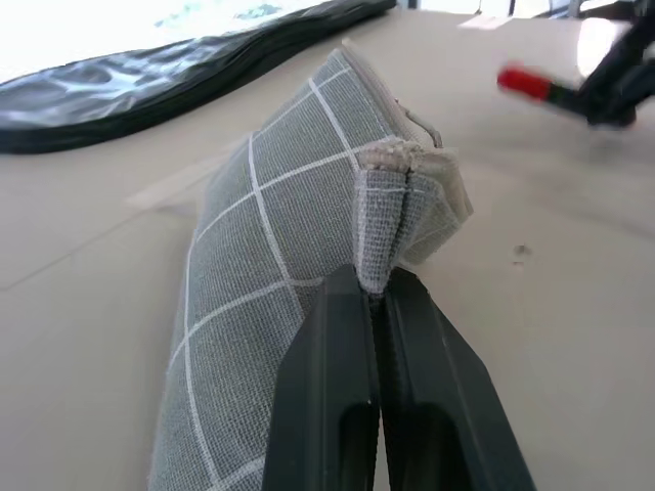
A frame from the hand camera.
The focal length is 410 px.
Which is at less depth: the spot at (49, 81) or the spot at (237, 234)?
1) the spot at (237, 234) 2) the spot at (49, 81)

1)

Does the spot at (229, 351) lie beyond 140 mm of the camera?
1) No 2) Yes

1)

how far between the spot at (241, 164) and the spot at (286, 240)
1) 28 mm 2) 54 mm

2)

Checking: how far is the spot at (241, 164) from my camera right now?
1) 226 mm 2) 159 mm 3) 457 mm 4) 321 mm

2)

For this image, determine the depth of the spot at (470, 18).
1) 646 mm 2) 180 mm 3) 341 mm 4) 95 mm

1)

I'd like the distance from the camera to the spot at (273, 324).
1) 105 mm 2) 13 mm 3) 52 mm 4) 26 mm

1)

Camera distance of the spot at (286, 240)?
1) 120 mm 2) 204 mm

1)

